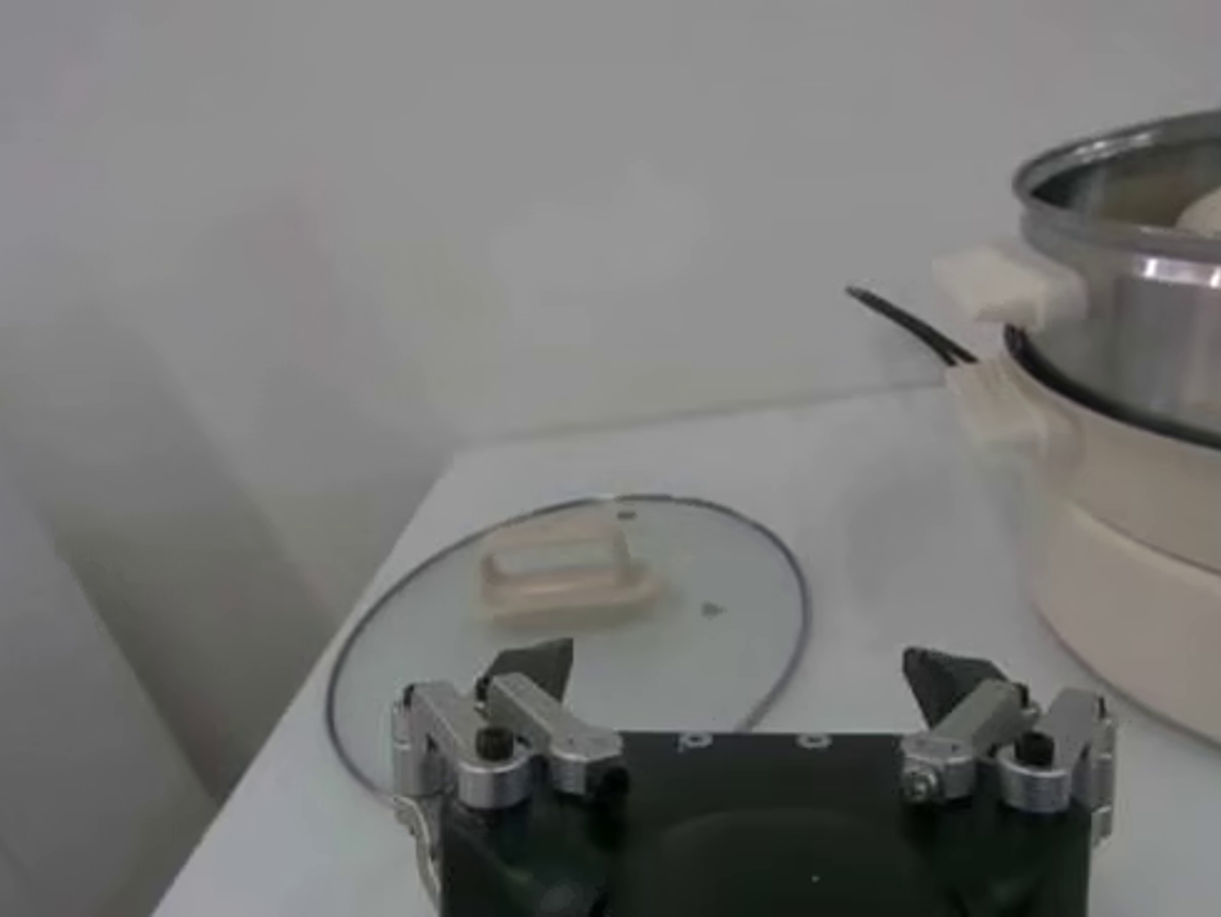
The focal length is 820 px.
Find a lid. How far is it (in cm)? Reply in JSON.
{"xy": [646, 574], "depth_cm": 47.2}
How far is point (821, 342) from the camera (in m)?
0.682
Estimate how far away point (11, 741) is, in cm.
58.7
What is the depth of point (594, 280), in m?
0.664
